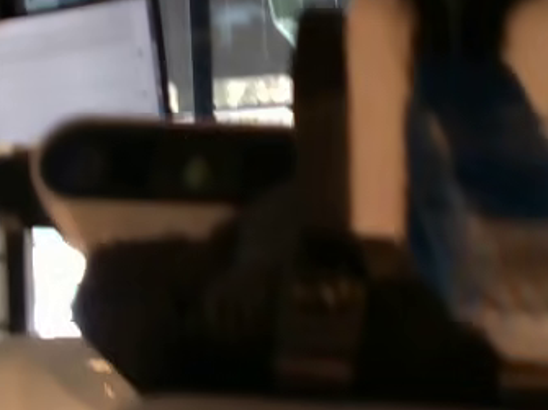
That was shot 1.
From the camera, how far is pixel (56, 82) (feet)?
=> 7.1ft
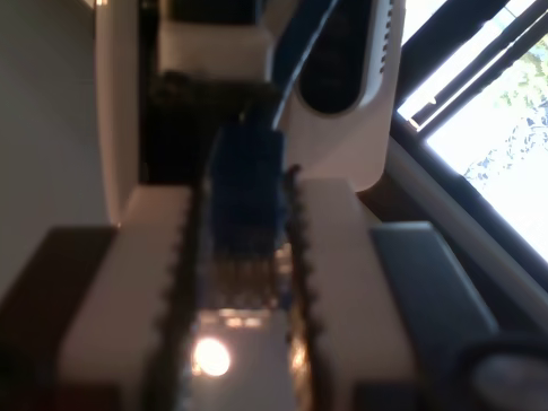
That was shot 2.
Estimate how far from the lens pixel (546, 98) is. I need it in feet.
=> 9.1ft
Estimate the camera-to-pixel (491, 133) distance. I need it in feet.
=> 9.2ft
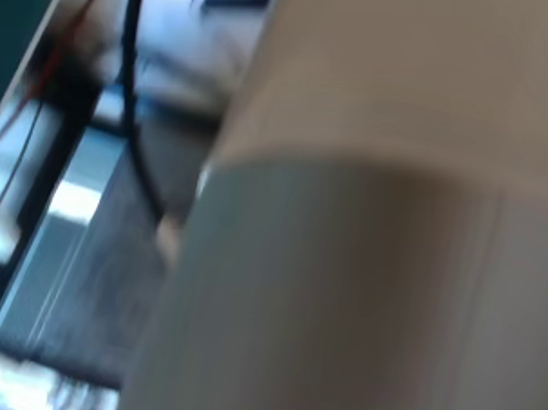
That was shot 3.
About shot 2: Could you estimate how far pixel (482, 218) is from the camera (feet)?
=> 9.2ft
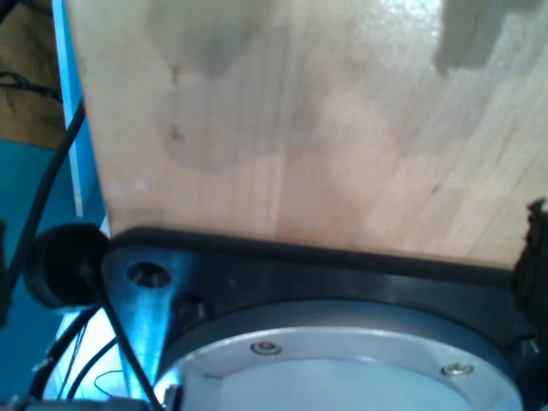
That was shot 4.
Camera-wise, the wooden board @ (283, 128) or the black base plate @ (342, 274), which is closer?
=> the wooden board
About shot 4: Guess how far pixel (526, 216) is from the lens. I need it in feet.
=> 0.4ft
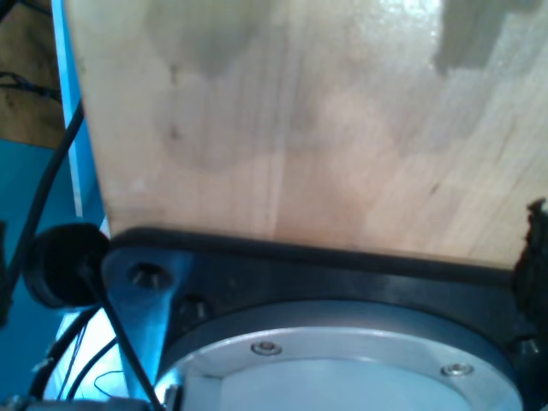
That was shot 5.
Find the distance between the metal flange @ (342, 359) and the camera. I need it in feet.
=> 0.5ft
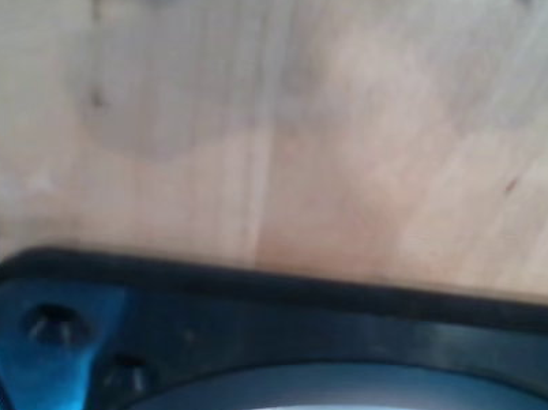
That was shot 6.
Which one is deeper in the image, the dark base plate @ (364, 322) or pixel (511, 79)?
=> the dark base plate @ (364, 322)
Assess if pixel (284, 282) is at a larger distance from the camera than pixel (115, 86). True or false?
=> true
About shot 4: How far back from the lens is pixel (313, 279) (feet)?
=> 0.4ft
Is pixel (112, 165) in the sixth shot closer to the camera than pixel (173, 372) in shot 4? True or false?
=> true
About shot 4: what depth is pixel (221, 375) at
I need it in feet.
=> 0.5ft
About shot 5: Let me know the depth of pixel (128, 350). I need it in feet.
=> 0.5ft
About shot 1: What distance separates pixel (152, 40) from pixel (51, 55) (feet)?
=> 0.9ft
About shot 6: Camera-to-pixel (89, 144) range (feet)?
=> 0.4ft
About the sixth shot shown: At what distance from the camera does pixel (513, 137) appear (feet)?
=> 0.4ft
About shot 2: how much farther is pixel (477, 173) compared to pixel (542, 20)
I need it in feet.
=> 1.4ft
